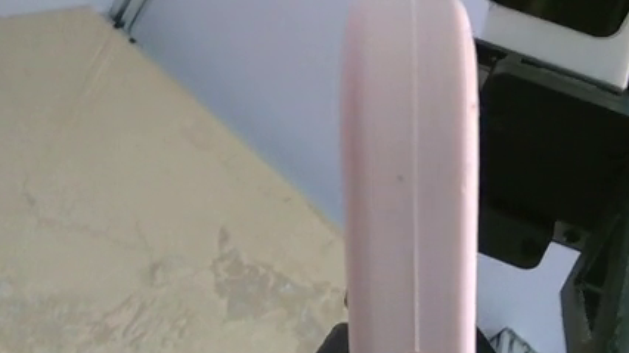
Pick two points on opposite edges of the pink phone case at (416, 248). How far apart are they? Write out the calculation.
True size: about 1.1 cm
Opposite edges: (346, 248), (476, 248)
Apparent size = 476 - 346 = 130 px
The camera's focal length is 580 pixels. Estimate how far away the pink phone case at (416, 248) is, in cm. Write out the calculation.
Distance = focal length * true size / apparent size = 580 * 1.1 / 130 = 4.9 cm
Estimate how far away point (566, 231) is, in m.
0.20
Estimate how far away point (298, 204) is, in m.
0.76
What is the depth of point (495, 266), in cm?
84.1
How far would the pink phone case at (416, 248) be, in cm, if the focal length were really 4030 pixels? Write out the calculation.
Distance = focal length * true size / apparent size = 4030 * 1.1 / 130 = 34.1 cm
